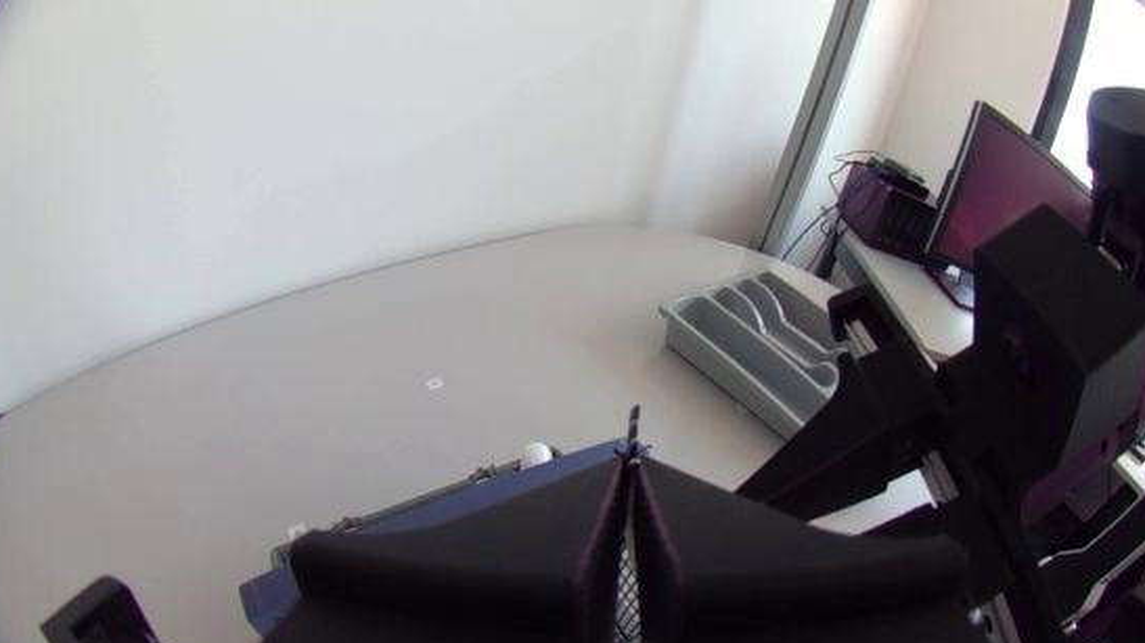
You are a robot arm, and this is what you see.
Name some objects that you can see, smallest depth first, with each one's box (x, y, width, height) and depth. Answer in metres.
1. gray plastic cutlery tray: [659, 270, 187, 168], 0.628 m
2. black computer monitor: [925, 101, 166, 207], 0.896 m

